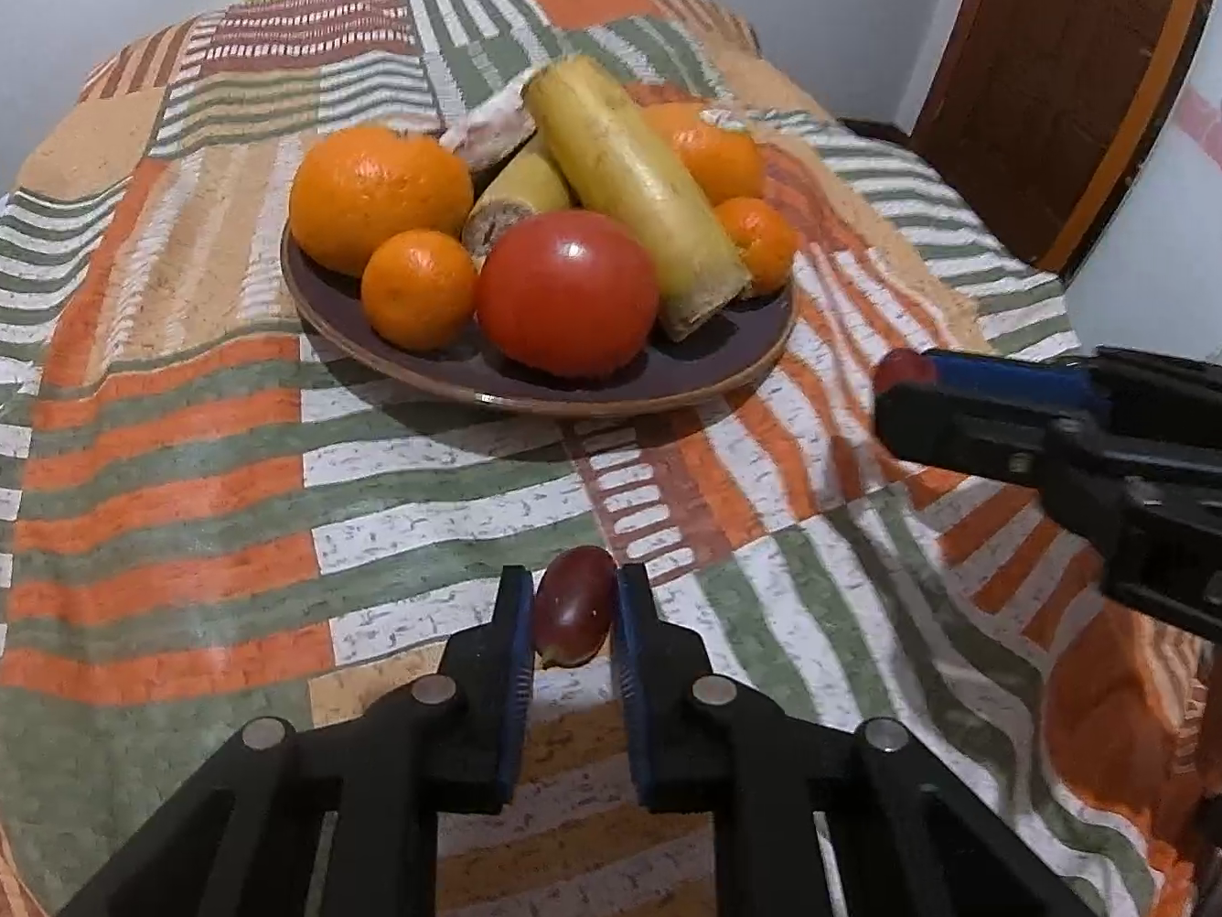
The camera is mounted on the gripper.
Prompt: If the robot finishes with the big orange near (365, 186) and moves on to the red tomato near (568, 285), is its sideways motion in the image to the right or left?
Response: right

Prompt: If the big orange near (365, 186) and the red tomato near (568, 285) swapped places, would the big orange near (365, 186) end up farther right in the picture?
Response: yes

